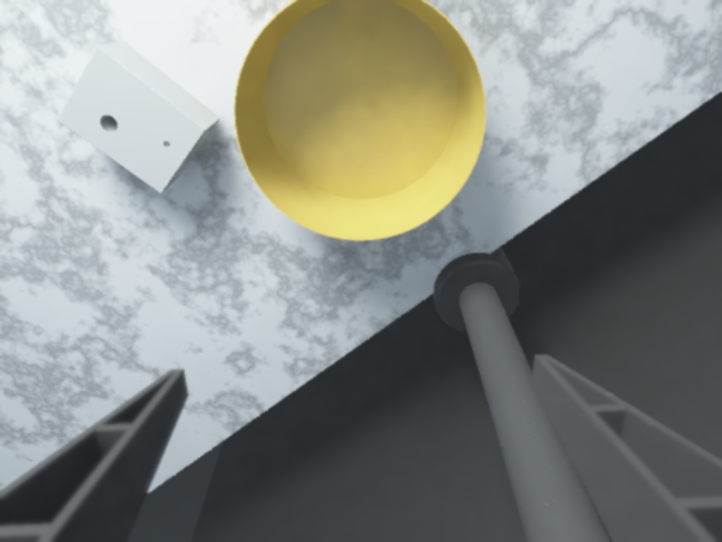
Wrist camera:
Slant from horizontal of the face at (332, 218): 84 deg
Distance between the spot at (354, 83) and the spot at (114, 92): 8 inches
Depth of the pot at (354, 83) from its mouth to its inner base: 3 inches
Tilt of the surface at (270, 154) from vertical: 10 deg
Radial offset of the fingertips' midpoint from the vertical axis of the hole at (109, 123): 8 inches
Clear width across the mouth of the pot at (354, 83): 7 inches
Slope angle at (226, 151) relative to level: 0 deg
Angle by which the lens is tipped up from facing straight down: 29 deg
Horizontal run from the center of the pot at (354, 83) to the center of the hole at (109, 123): 8 inches
